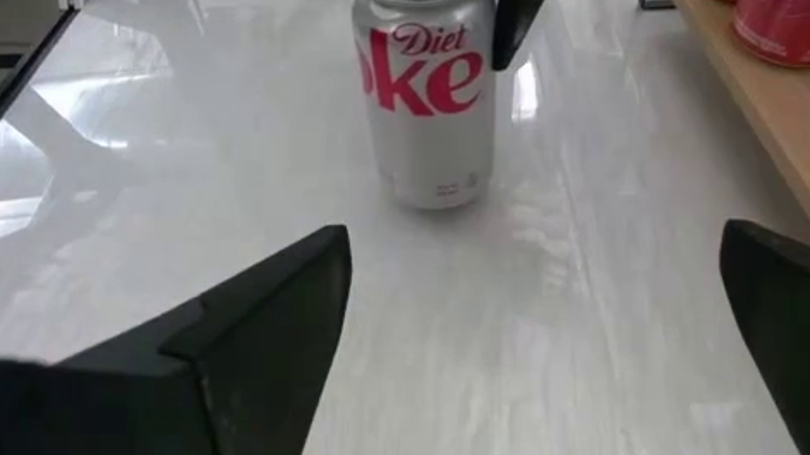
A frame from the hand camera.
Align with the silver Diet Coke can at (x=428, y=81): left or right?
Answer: Looks like left.
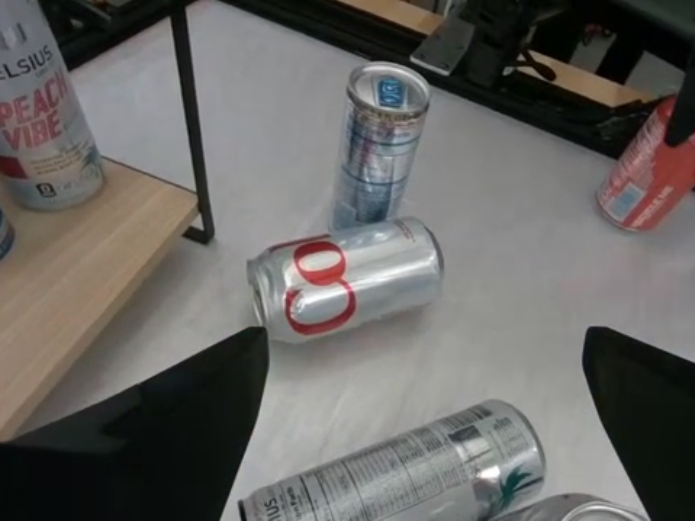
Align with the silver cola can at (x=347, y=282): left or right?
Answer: Looks like left.
